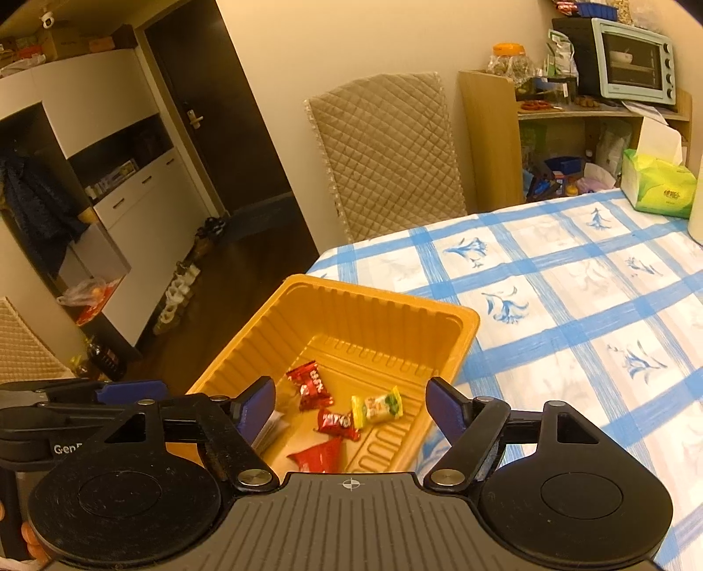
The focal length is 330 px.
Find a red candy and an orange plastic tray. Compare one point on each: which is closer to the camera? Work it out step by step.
Red candy: pixel (330, 423), depth ~ 27.1 cm
Orange plastic tray: pixel (369, 340), depth ~ 33.8 cm
Depths: 27.1 < 33.8
Answer: red candy
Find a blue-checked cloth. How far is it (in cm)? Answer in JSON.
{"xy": [584, 292], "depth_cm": 30.9}
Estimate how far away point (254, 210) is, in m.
2.884
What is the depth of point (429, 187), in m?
1.025
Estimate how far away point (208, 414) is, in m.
0.082
